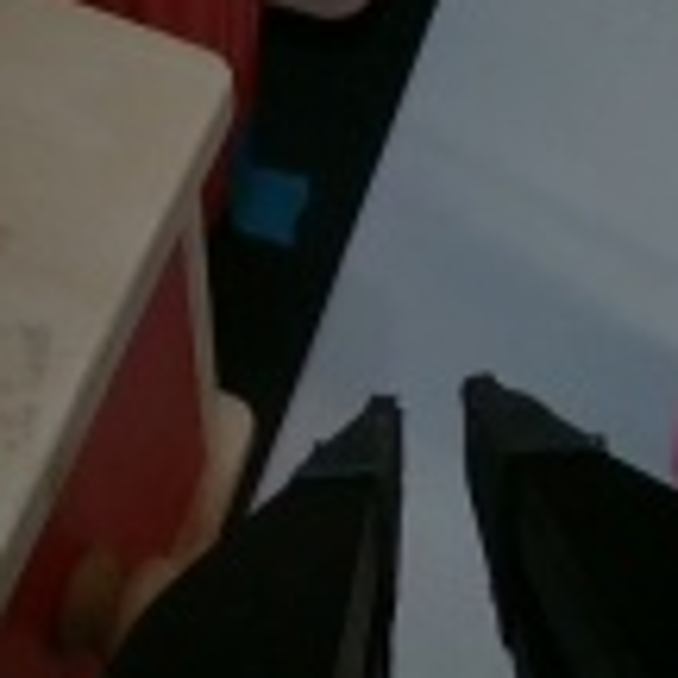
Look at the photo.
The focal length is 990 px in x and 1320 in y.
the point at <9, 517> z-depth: 0.147 m
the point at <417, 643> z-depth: 0.247 m
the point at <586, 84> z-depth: 0.336 m
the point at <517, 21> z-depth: 0.350 m
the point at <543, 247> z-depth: 0.303 m
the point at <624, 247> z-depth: 0.303 m
